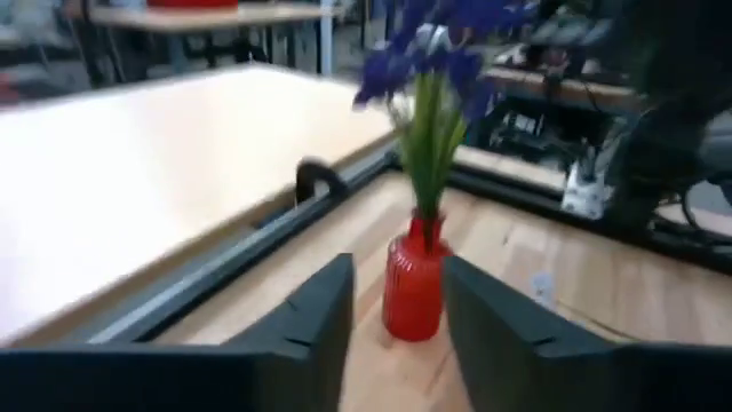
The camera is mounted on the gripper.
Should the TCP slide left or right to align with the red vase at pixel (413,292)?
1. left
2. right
2
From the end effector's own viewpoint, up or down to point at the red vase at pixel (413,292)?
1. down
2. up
1
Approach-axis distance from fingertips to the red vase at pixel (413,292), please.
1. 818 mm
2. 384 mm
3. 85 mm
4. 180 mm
4
